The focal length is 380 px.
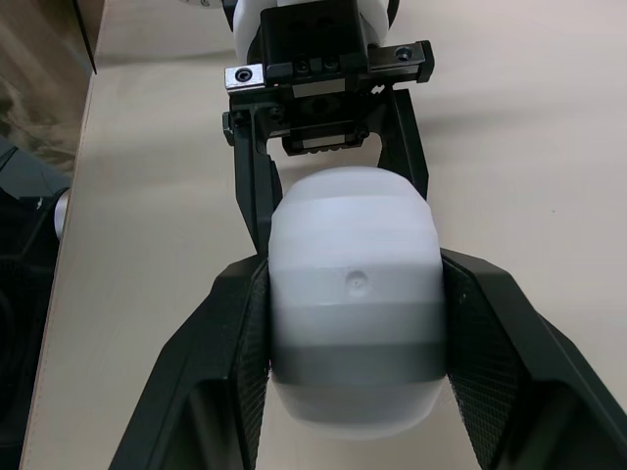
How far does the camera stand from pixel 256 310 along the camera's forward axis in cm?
7.3

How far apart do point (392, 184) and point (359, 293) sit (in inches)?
1.11

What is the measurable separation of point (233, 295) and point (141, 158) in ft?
0.59

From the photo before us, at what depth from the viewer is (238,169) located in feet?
0.43

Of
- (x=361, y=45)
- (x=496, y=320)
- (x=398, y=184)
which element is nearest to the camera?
(x=496, y=320)

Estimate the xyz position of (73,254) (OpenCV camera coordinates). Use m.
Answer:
(-0.129, 0.008, 0.202)

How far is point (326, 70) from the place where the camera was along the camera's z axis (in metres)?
0.12

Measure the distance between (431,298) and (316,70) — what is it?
81mm

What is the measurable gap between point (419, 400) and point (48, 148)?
34.21 inches

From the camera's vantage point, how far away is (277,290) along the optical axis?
8.1 cm

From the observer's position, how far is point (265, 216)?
0.13 metres

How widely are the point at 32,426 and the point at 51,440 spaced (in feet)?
0.04

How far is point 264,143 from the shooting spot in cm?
14.6

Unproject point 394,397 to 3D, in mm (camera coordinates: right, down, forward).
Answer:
(16, 32, 76)

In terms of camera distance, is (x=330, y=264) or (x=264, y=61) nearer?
(x=330, y=264)

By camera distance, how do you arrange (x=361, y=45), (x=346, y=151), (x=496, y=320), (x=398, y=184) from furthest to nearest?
(x=346, y=151), (x=361, y=45), (x=398, y=184), (x=496, y=320)

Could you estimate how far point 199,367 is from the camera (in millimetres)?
61

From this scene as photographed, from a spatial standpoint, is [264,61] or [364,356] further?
[264,61]

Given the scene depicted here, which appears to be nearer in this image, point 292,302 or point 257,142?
point 292,302

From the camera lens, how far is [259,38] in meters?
0.14

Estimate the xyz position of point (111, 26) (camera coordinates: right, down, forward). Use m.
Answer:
(-0.147, -0.152, 0.270)

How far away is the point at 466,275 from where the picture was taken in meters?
0.07

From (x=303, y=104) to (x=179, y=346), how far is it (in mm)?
103
